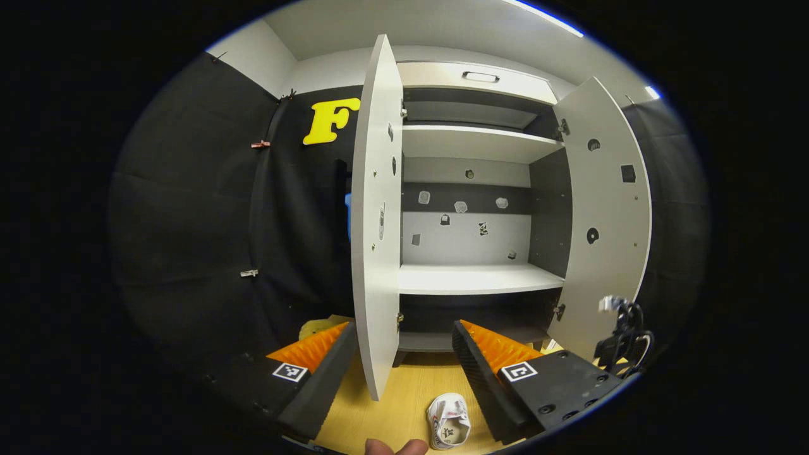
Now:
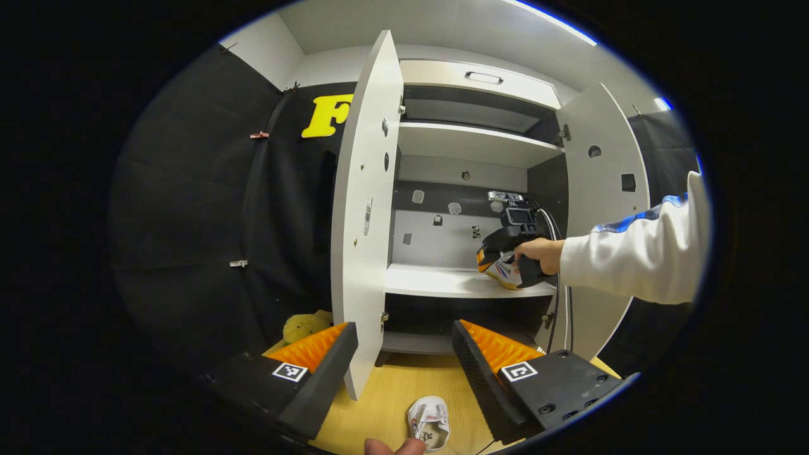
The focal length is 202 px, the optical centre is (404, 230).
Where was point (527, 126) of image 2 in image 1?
[526, 122]
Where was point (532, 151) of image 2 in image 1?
[533, 147]
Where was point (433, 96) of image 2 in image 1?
[432, 97]
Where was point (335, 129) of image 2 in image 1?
[337, 135]
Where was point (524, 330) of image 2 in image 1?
[536, 323]
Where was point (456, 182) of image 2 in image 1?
[460, 181]
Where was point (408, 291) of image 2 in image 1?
[421, 291]
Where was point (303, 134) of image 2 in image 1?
[305, 141]
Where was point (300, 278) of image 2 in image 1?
[312, 284]
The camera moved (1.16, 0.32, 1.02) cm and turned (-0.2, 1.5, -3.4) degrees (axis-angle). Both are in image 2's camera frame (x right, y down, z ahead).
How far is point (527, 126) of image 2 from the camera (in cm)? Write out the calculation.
Match in image 1: (526, 122)
Lens distortion: too large to triangulate
Estimated depth ≈ 56.7 cm
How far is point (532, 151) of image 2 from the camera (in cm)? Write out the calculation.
Match in image 1: (533, 147)
Lens distortion: too large to triangulate
Estimated depth ≈ 47.6 cm
